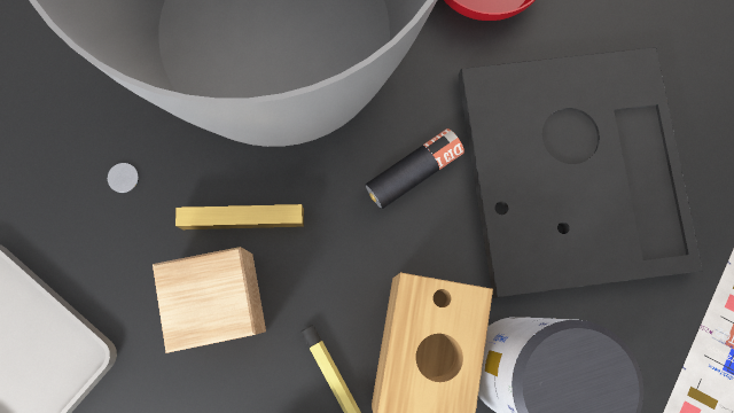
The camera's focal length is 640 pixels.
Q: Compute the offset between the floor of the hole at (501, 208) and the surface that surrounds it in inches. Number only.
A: 0.3
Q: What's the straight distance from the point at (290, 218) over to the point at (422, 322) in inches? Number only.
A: 4.6
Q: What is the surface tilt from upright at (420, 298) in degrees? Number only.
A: 90
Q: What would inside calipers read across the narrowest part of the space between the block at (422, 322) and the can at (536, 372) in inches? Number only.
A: 0.2
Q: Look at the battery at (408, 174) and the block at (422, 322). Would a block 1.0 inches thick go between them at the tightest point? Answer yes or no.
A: Yes
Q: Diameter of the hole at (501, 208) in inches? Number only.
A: 0.4
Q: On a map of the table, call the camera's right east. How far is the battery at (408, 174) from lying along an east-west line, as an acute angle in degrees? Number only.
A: 35
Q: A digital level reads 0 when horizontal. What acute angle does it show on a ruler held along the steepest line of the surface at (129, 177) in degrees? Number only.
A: 0
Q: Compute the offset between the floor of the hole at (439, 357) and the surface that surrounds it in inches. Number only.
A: 1.2
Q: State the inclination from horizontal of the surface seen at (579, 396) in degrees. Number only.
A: 0
